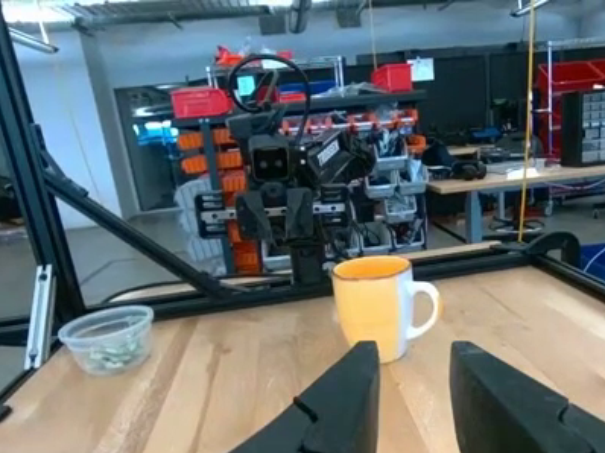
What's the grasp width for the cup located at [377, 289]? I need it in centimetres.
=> 12
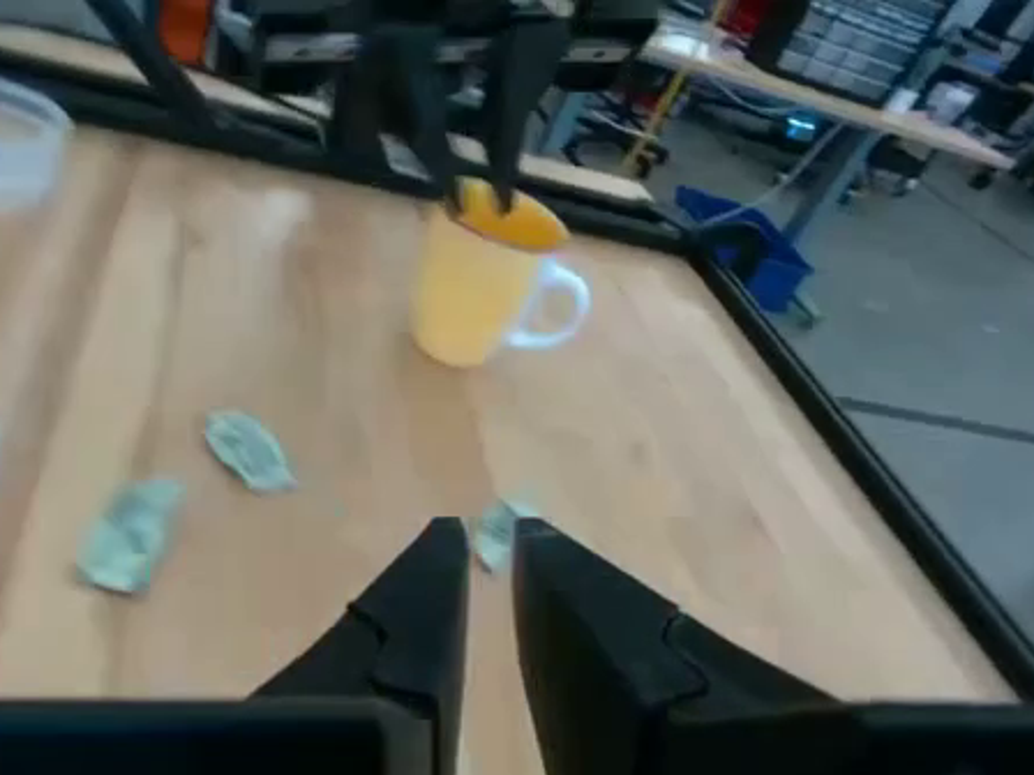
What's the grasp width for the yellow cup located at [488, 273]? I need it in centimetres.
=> 11
